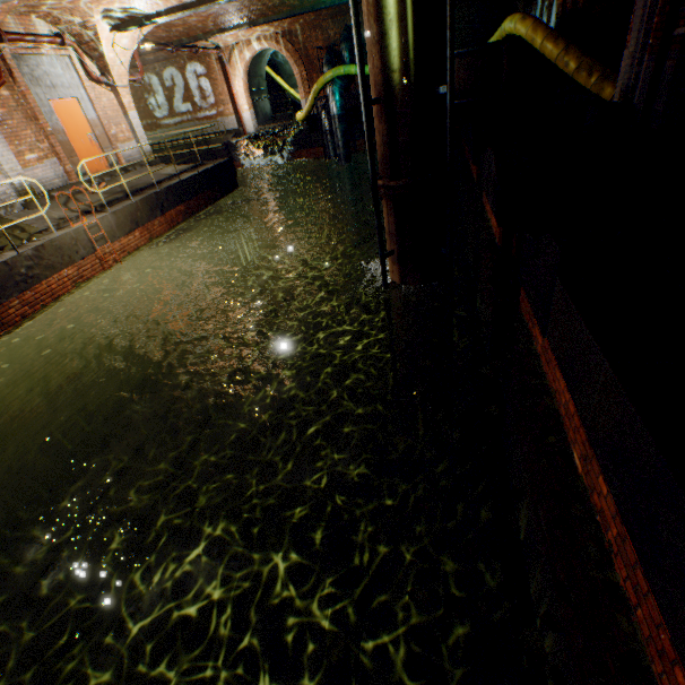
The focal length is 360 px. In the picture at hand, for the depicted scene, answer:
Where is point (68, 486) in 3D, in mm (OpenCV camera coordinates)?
(-6222, 3255, 8295)

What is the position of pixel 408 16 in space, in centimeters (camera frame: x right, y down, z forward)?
(76, -377, 411)

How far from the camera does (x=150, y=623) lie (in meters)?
6.50

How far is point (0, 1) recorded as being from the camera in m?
7.26

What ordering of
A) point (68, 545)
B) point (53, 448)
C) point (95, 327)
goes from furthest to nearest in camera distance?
point (95, 327) > point (53, 448) > point (68, 545)

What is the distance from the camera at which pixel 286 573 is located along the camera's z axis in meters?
6.74

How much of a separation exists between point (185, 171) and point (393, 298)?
11.8m

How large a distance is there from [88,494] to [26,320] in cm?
408

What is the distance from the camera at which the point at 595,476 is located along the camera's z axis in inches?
110

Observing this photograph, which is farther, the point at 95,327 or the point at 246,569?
the point at 95,327

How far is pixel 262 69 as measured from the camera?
23.4m

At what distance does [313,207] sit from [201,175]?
8.43 metres

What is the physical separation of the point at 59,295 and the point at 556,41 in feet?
41.4

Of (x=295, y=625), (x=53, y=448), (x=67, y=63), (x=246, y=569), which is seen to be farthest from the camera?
(x=67, y=63)

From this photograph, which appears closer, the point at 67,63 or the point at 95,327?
the point at 95,327

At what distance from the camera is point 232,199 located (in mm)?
15773

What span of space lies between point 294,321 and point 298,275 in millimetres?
3731

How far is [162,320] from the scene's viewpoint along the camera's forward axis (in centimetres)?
1170

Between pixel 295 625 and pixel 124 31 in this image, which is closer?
pixel 295 625

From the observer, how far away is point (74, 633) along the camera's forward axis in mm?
6403

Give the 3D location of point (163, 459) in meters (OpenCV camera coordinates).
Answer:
(-4.48, 2.91, 9.12)

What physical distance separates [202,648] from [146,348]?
310 inches

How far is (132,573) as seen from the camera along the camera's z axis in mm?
7100
